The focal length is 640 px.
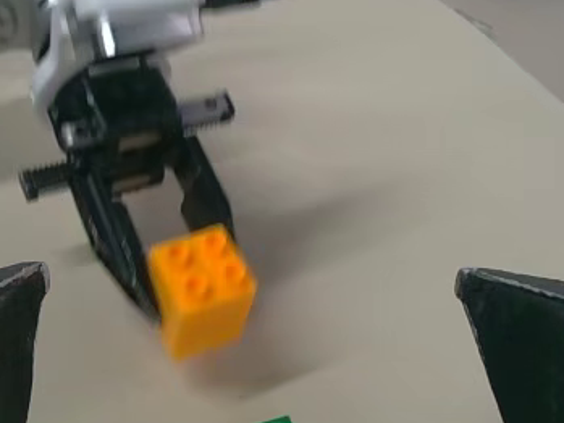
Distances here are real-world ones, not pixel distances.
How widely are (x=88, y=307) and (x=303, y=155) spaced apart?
0.148 meters

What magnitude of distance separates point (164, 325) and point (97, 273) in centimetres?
6.0

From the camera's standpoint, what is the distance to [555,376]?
8.2 centimetres

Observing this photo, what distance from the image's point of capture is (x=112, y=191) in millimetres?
261

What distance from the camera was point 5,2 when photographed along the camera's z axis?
0.886 feet

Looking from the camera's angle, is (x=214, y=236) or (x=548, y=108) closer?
(x=214, y=236)

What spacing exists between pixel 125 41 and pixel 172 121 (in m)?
0.041

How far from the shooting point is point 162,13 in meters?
0.230

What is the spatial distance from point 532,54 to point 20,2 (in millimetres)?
355

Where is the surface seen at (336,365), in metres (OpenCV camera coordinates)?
(0.023, 0.065, 0.274)

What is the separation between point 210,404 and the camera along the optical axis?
254mm

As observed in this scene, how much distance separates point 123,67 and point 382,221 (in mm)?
153

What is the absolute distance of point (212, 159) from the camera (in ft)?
1.139

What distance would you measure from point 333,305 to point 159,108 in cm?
11.8

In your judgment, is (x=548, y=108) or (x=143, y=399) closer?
(x=143, y=399)

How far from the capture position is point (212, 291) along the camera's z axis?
0.230 meters

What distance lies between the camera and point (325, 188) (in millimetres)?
345

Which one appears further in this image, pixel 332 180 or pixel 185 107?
pixel 332 180

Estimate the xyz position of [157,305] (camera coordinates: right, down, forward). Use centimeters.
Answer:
(-4.8, 3.6, 24.3)

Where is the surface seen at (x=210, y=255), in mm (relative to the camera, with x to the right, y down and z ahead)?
(-27, 17, 238)

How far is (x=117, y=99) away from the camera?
0.251 m
